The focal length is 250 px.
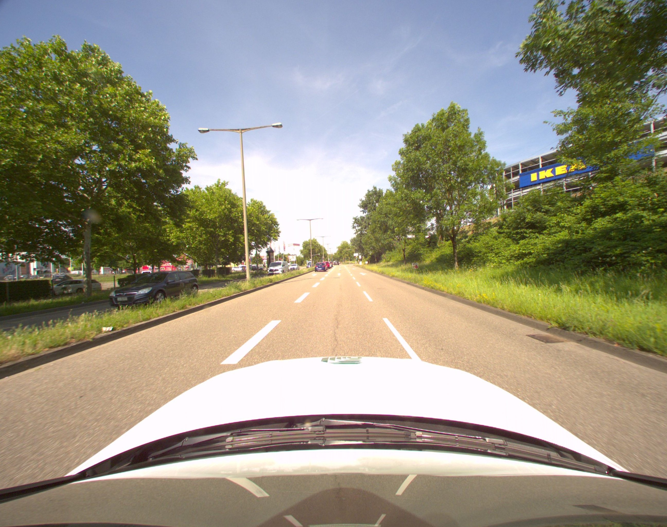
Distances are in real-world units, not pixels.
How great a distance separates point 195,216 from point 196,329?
913 inches

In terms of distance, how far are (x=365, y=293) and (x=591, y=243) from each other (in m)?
9.29

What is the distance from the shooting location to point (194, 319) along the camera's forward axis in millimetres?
7047

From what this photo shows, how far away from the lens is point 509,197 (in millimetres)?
26356

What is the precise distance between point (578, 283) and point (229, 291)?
524 inches

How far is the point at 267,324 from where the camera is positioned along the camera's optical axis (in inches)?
245

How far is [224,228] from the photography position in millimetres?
27507

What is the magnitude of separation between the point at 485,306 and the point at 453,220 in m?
11.0

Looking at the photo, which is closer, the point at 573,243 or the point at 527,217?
the point at 573,243

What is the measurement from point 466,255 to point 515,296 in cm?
1590

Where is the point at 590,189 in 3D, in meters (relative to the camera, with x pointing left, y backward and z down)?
(-15.48, -15.33, -4.42)

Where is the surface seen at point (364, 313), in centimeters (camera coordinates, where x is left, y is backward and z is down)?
(-77, -733, 150)

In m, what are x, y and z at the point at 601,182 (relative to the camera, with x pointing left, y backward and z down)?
(-15.10, -14.33, -4.51)

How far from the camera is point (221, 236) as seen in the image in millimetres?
26616

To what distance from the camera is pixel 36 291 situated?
18120 millimetres

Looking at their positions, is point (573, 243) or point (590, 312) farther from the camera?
point (573, 243)

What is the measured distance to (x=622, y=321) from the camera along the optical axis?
408 cm

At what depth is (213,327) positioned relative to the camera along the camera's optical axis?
604 centimetres

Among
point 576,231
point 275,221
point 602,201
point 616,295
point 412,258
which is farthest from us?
point 275,221

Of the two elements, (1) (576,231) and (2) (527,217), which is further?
(2) (527,217)

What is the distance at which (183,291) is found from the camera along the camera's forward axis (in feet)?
33.2

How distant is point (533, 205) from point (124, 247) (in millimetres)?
38576

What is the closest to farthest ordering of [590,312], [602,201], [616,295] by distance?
1. [590,312]
2. [616,295]
3. [602,201]
